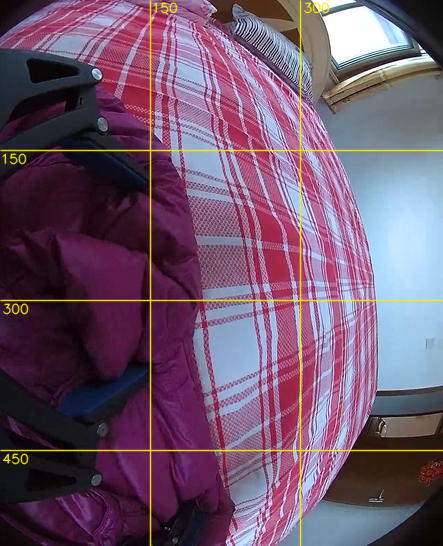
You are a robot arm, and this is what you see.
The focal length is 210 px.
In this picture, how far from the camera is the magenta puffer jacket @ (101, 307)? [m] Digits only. 0.078
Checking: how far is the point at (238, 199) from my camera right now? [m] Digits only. 0.170
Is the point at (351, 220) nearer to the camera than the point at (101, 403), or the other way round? point at (101, 403)
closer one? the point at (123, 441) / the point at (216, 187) point at (123, 441)
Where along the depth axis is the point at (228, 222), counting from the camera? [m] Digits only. 0.156
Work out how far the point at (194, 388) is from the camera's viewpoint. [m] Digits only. 0.109
